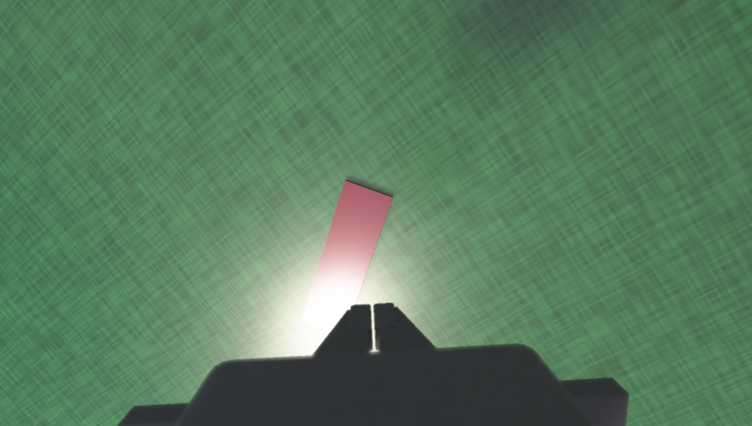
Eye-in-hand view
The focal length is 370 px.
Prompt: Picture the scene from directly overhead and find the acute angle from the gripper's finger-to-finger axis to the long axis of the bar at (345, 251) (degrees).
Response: 69

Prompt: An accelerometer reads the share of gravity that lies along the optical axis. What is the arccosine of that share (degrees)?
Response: 15

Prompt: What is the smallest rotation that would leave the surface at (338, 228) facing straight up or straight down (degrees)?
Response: 0

